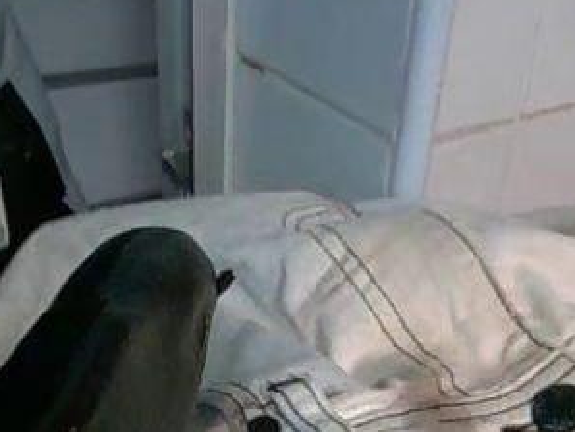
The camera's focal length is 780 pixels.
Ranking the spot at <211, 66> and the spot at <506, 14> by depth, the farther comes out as the spot at <211, 66>.
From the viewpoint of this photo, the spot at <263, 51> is 38.6 centimeters away.
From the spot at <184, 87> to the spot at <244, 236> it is 17.2 centimeters.
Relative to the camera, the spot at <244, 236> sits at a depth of 28.1 centimeters.
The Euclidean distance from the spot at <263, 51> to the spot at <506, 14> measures 12.7 centimeters.
